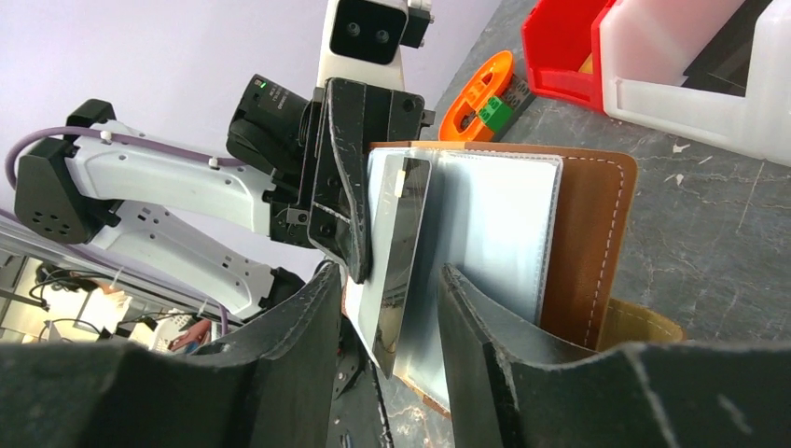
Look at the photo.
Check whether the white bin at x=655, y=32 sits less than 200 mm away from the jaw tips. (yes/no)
no

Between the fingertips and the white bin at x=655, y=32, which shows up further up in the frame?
the white bin at x=655, y=32

